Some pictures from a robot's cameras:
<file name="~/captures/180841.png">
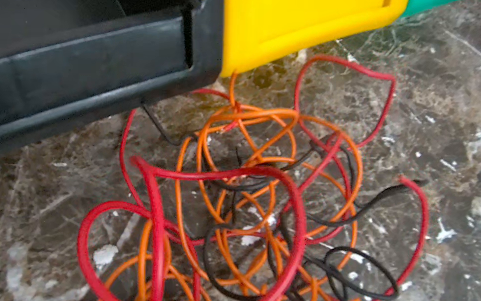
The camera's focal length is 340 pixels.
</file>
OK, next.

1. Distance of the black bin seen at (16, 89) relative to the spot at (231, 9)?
7.9 centimetres.
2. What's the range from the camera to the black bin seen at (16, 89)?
8.9 centimetres.
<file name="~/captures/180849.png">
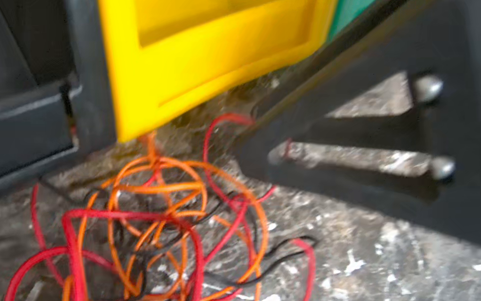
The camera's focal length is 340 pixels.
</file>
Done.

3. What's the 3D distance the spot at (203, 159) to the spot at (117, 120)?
6.3 centimetres.
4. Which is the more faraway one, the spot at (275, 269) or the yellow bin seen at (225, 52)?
The spot at (275, 269).
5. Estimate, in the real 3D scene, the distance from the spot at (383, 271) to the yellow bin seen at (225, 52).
14.8 centimetres.
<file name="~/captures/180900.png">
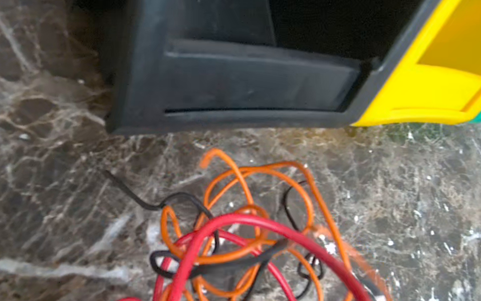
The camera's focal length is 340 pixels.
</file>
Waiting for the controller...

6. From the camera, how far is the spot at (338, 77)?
15.1 centimetres.
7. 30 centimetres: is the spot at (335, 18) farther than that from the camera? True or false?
False.
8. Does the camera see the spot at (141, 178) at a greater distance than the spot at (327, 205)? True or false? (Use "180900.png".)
False.
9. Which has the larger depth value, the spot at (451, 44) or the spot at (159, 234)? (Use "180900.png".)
The spot at (451, 44).
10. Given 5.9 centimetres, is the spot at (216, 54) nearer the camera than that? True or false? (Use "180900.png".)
False.
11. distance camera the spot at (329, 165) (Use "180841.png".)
18.8 centimetres.
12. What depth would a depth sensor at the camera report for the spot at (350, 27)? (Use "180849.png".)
14.1 centimetres.
